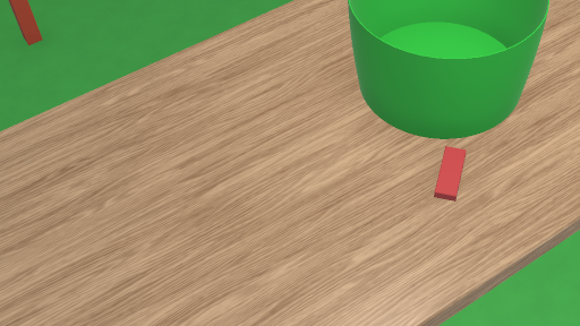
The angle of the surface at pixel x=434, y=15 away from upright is 8 deg.
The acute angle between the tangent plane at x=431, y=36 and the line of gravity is 90 deg.
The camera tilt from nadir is 40 deg.
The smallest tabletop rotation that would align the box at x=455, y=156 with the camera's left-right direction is 72 deg.
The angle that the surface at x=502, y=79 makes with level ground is 86 deg.
